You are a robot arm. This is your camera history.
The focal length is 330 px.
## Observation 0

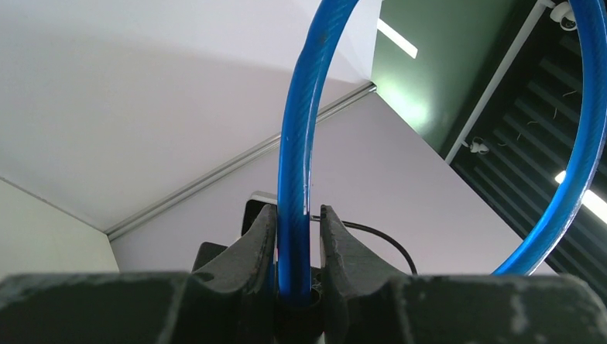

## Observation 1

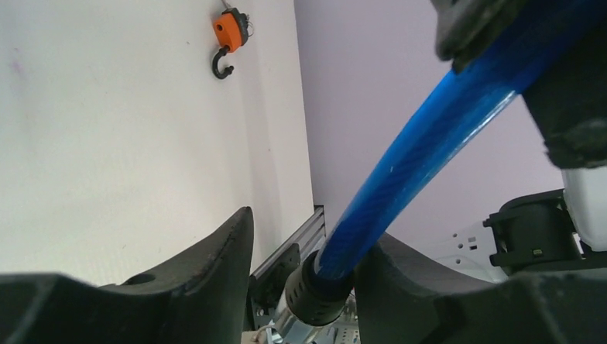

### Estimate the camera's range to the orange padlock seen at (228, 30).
Approx. 41.6 cm.

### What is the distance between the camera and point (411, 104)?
Approx. 72.4 cm.

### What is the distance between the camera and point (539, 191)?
Approx. 67.7 cm.

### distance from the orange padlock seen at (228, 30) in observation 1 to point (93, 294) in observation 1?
Approx. 42.8 cm.

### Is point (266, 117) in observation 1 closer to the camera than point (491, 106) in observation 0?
Yes.

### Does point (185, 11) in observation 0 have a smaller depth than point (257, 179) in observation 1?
No.

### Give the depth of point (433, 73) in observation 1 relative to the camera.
Approx. 70.1 cm.

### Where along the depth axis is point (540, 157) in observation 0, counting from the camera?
Approx. 204.1 cm.

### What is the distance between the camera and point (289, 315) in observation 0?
Approx. 11.3 cm.

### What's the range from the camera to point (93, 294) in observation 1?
Approx. 4.1 cm.

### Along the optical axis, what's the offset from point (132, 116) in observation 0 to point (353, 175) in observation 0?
Approx. 29.2 cm.

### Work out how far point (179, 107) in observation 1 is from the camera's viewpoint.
Approx. 35.1 cm.

